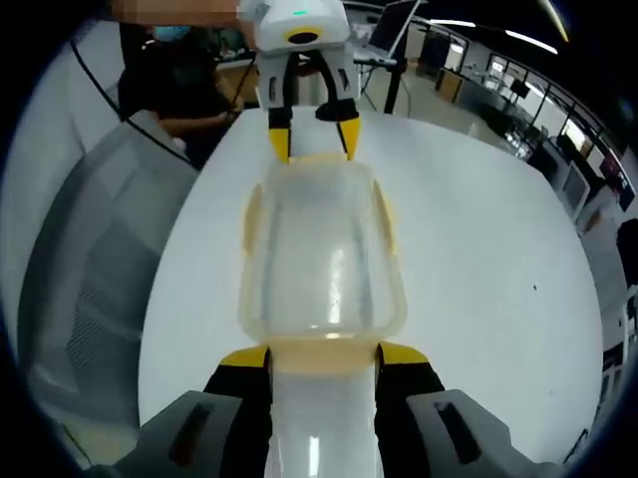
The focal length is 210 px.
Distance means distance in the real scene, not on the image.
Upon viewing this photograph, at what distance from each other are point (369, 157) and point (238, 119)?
33.3 centimetres

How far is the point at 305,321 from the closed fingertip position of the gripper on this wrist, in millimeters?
36

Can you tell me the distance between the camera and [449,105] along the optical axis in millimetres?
2858

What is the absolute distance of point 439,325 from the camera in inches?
7.85

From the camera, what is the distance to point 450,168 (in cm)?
36.0

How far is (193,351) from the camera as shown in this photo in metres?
0.170

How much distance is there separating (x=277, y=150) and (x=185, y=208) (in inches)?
6.97

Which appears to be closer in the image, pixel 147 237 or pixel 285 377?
pixel 285 377

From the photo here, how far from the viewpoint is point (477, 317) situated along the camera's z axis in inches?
8.01

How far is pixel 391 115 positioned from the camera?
1.556ft

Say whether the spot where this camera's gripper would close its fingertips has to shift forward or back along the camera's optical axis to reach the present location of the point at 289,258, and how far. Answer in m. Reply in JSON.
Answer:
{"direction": "forward", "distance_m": 0.056}

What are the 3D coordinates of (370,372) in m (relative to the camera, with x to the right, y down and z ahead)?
(0.046, 0.124, 0.173)

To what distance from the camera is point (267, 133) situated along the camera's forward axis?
375 millimetres

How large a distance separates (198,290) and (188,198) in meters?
0.158

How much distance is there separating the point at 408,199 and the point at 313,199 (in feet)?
0.545

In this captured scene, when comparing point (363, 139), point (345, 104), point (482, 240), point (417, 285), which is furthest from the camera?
point (363, 139)

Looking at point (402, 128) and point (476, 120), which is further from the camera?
point (476, 120)

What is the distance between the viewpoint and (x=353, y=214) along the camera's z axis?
0.200 meters

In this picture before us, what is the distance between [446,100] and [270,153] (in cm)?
470.7

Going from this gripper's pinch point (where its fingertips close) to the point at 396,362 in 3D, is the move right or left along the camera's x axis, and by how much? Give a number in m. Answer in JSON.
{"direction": "right", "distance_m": 0.023}

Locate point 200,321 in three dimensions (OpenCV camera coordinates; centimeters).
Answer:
(-12.9, 8.1, 18.8)

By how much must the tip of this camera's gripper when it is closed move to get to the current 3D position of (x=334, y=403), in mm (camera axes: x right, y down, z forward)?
(0, 93, 28)

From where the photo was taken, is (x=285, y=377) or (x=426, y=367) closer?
(x=426, y=367)

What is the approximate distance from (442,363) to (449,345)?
0.078ft

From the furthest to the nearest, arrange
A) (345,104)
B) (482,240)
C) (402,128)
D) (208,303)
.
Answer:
(402,128)
(482,240)
(208,303)
(345,104)

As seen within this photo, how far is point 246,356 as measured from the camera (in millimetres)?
89

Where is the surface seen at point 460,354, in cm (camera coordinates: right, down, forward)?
(15.8, 12.5, 18.0)
